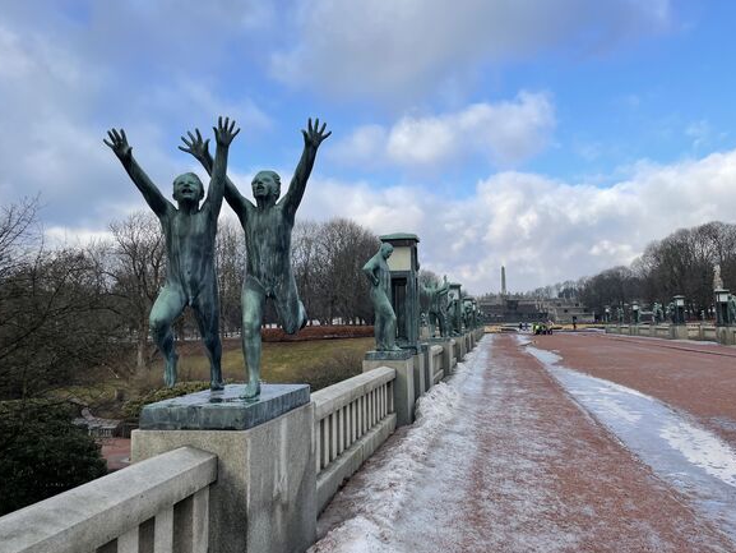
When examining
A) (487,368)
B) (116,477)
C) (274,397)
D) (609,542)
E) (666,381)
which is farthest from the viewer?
(487,368)

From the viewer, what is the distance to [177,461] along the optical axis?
2.79 meters

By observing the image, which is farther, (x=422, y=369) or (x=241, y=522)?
(x=422, y=369)

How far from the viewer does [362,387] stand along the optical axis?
6738 mm

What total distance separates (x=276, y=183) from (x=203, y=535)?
2352 mm

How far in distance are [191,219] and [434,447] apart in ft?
16.6

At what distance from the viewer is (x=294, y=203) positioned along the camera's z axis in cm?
410

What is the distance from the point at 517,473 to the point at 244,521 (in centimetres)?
425

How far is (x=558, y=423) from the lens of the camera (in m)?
9.50

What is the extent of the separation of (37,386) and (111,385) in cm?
758

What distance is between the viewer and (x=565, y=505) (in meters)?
5.37

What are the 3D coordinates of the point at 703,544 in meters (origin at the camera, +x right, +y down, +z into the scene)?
(2.55, 2.04, 4.42)

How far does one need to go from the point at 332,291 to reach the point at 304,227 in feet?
31.1

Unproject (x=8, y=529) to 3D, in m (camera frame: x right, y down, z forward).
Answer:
(-1.09, 0.76, 1.75)

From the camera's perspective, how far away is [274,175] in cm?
420

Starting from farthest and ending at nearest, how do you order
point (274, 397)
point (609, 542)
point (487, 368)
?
point (487, 368), point (609, 542), point (274, 397)

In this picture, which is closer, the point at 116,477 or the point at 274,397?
the point at 116,477

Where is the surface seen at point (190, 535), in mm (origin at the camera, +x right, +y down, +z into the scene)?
(-853, 1246, 2791)

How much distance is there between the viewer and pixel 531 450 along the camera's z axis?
760 centimetres

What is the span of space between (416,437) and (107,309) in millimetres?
8457

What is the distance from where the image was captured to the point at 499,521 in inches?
193

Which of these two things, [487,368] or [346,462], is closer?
[346,462]

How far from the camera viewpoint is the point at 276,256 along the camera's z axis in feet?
13.3
